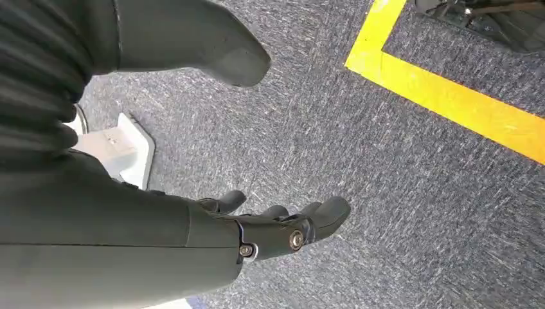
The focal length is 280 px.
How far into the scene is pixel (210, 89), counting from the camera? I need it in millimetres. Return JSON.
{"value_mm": 834}
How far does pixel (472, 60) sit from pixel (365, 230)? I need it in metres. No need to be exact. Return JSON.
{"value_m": 0.39}
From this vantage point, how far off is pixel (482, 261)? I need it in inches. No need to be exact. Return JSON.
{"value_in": 20}
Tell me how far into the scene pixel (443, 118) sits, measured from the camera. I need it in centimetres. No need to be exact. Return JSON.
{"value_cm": 50}
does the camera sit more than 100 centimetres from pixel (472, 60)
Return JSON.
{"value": false}
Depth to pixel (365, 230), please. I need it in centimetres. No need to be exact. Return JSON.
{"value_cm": 64}
